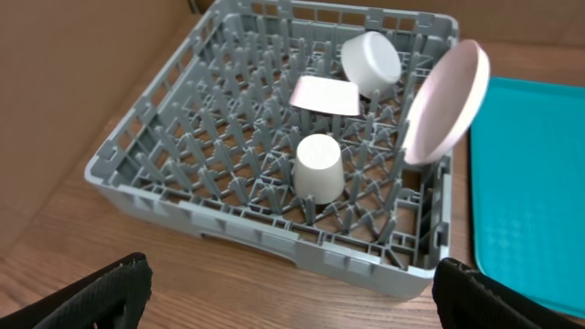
(1) Find the true width of the cup seen at (320, 182). Tell me briefly.
Solution: About 6.3 centimetres.
(2) Which is further off, the teal tray or the cup seen at (320, 182)? Answer in a sentence.
Solution: The more distant is the teal tray.
(3) Please tell me how long the cup seen at (320, 182) is. Tell me briefly.
Solution: Probably 10.2 centimetres.
